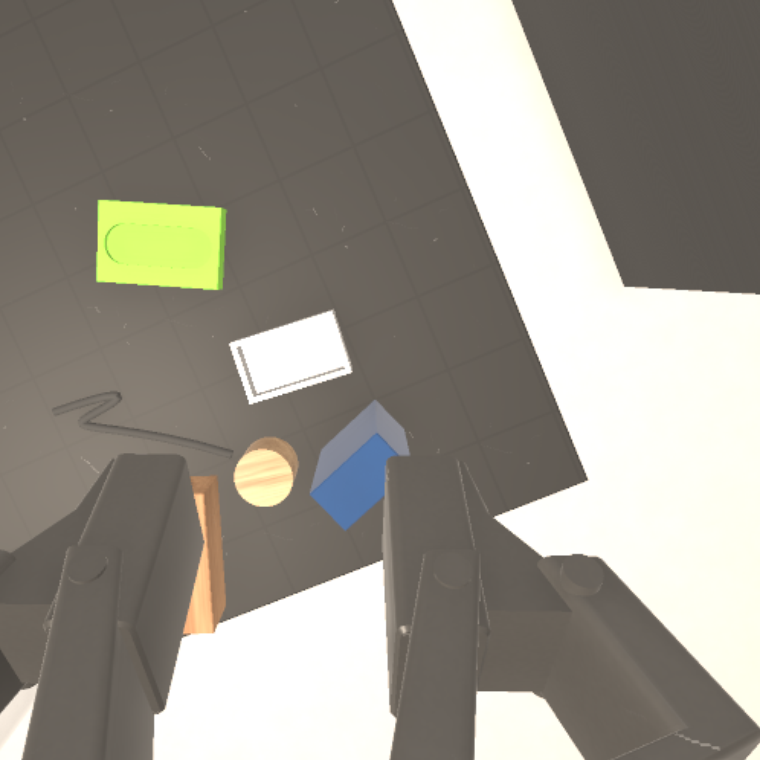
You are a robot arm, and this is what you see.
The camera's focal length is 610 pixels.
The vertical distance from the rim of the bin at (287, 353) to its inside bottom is 1.5 centimetres.
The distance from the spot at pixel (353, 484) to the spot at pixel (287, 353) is 12.5 centimetres.
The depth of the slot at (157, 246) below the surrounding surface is 0.4 centimetres.
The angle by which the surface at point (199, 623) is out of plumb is 90°.
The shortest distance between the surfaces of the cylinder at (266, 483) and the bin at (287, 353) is 3.1 centimetres.
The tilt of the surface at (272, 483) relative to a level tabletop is 0°.
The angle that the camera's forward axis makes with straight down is 10°.
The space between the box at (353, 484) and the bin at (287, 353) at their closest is 2.9 centimetres.
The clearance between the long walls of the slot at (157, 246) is 2.9 centimetres.
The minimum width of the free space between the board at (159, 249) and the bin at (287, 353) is 3.9 centimetres.
